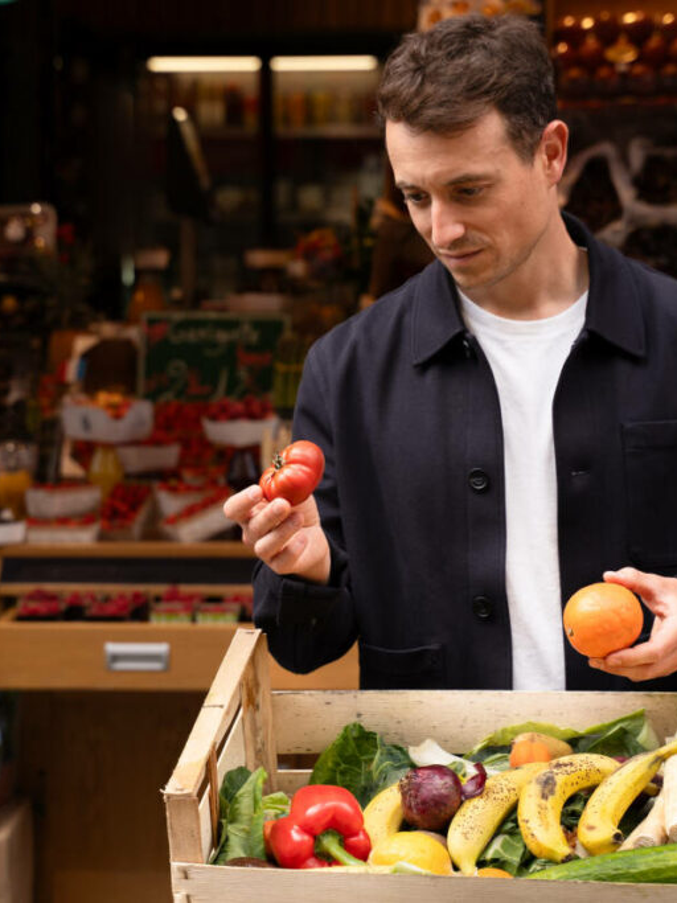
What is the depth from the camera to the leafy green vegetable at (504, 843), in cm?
149.9
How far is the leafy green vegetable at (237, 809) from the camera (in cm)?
151.2
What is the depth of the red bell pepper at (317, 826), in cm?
148.6
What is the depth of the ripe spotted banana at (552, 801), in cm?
151.7
